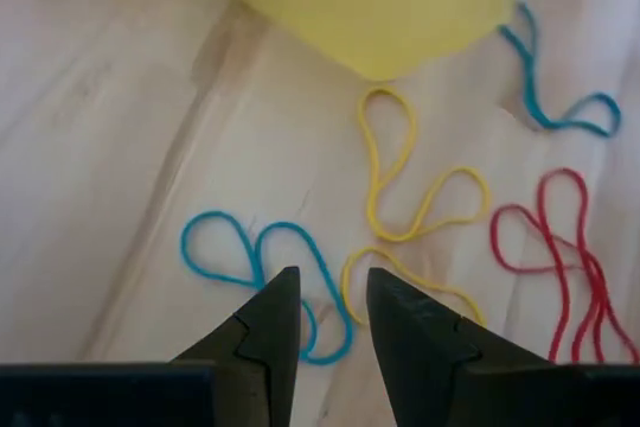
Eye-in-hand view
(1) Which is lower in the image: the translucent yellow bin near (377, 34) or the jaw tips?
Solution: the jaw tips
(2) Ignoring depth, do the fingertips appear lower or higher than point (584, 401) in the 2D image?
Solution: higher
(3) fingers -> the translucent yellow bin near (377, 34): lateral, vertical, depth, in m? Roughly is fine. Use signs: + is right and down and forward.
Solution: +0.02, -0.07, +0.07
